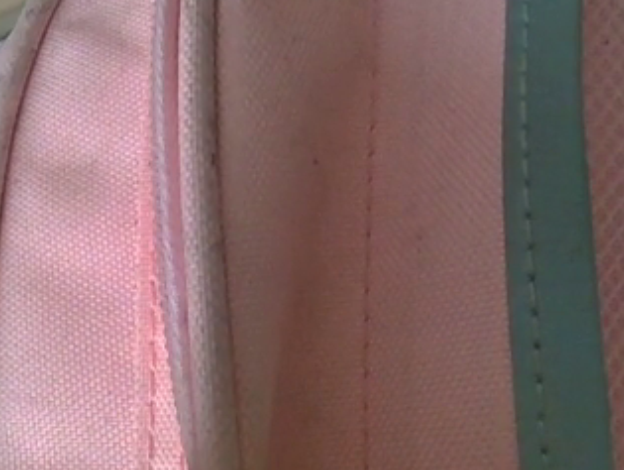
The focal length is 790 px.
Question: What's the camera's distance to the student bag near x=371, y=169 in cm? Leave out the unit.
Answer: 10.8

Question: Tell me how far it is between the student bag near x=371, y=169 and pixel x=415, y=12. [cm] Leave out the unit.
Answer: 2.2

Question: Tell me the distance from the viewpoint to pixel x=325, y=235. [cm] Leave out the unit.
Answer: 10.5

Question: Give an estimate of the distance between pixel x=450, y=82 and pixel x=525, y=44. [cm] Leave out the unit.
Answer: 1.1

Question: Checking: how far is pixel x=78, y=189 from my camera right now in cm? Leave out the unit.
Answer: 11.5

